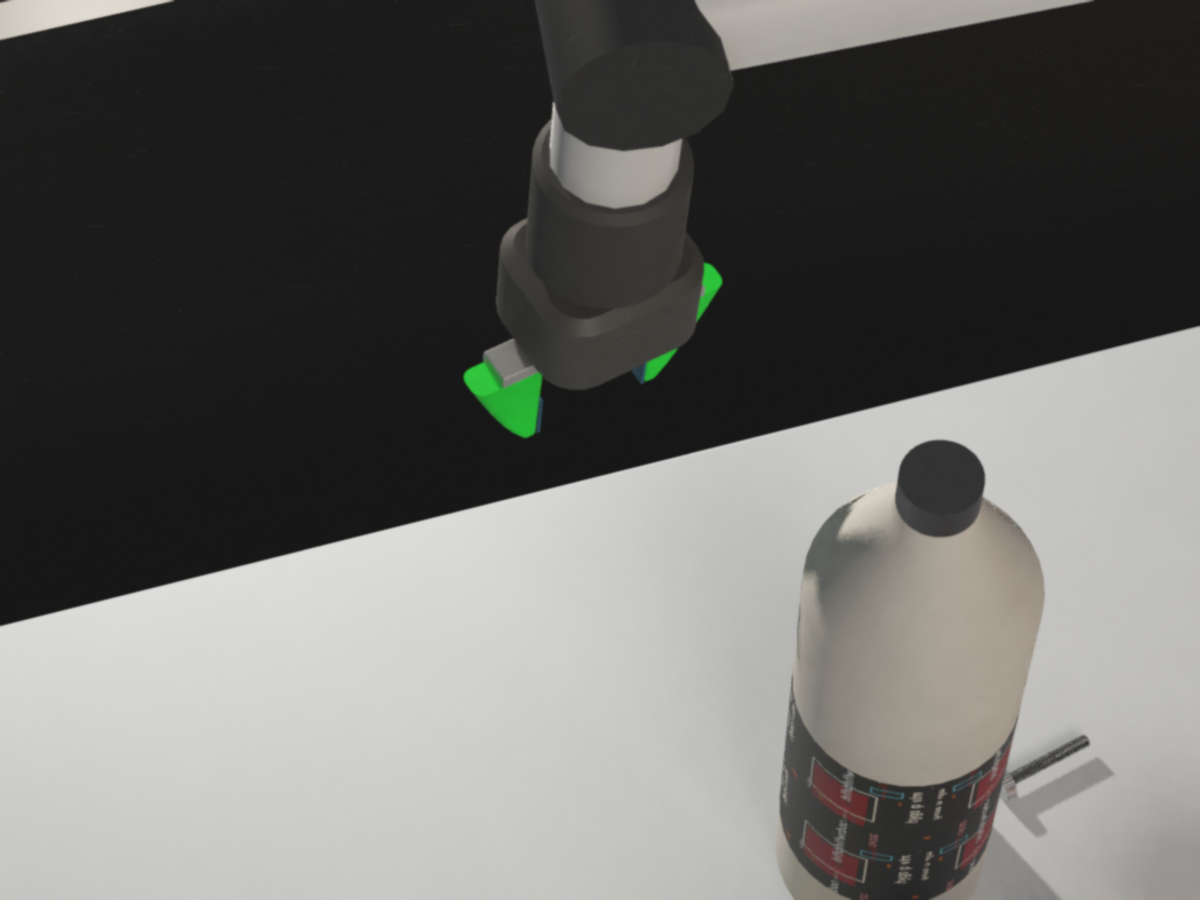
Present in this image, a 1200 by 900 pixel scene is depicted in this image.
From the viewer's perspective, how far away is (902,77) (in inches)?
67.69

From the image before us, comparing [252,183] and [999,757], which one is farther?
[252,183]

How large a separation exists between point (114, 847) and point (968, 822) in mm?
366

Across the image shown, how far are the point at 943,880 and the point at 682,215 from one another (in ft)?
1.13

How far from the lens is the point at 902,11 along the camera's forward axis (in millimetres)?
1067

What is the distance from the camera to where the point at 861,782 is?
50.14 inches

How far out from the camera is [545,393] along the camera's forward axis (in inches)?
74.11

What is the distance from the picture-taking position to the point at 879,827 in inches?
51.25

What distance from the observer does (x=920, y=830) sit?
1303 mm

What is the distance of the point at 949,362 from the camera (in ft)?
6.50

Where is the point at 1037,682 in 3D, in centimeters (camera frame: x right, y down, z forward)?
(19.0, 10.1, 146.2)

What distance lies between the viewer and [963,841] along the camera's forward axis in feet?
4.37

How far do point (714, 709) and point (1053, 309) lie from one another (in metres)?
0.58

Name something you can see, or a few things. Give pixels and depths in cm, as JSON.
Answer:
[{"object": "bolt", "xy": [1040, 765], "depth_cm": 143.2}]

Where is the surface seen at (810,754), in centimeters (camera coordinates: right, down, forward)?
(8.1, 11.7, 129.0)

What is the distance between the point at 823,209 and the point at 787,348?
0.439 ft

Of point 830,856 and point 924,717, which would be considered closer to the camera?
point 924,717

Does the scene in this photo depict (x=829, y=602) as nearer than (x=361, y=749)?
Yes
